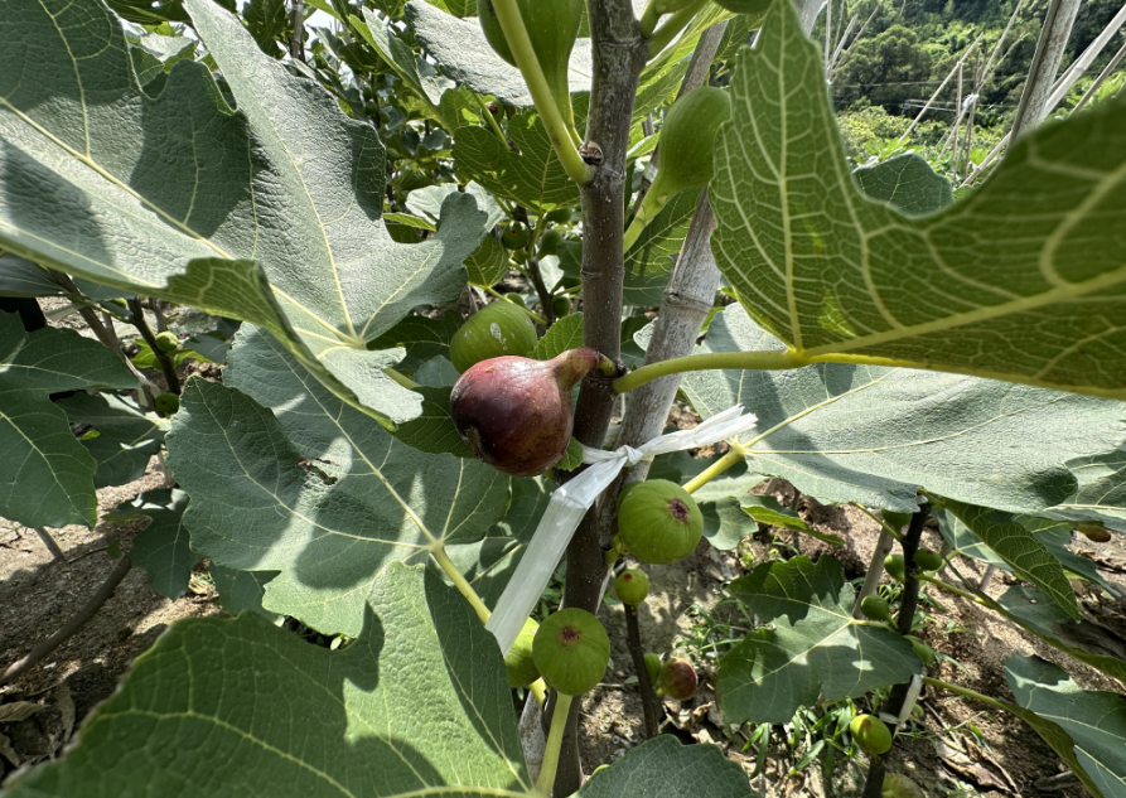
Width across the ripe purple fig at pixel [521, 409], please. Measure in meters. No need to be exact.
0.04m

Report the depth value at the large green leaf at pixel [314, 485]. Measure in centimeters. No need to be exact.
39cm

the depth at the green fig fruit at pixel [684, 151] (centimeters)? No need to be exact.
30cm

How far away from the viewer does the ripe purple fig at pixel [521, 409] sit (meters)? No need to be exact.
0.26m

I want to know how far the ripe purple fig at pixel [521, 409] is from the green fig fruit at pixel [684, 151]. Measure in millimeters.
135mm

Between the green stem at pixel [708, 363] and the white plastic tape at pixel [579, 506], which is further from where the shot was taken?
the white plastic tape

